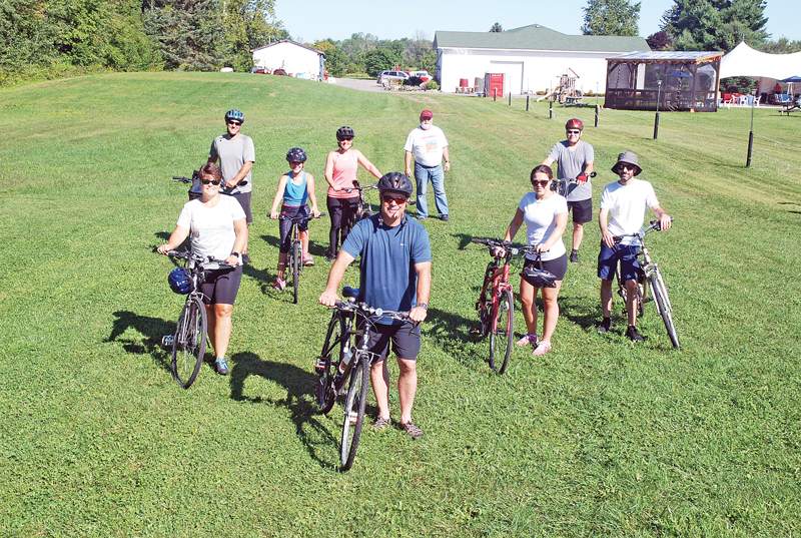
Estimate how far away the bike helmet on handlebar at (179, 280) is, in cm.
634.8
